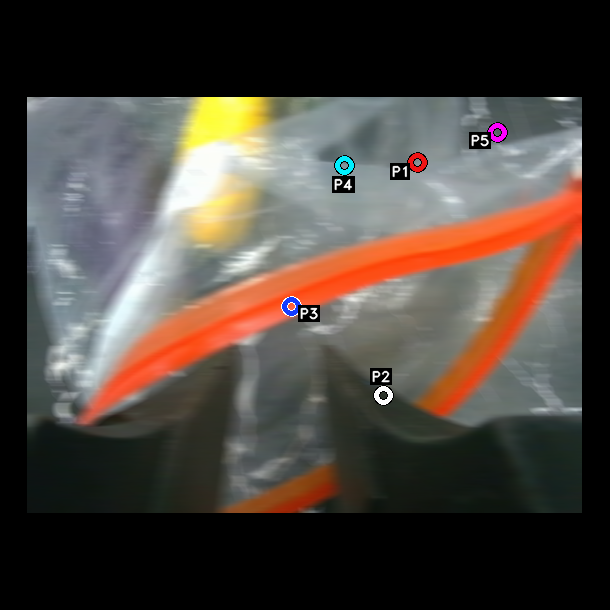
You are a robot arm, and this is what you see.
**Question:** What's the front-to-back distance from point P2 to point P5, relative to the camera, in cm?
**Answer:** Along the optical axis, point P5 is offset behind point P2 by 12 cm.

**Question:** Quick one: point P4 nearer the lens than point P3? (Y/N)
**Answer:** N

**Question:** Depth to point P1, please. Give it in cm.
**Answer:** The range from the camera to point P1 is 22 cm.

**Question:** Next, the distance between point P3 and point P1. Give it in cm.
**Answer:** Measured point to point, point P3 and point P1 are 16 cm apart.

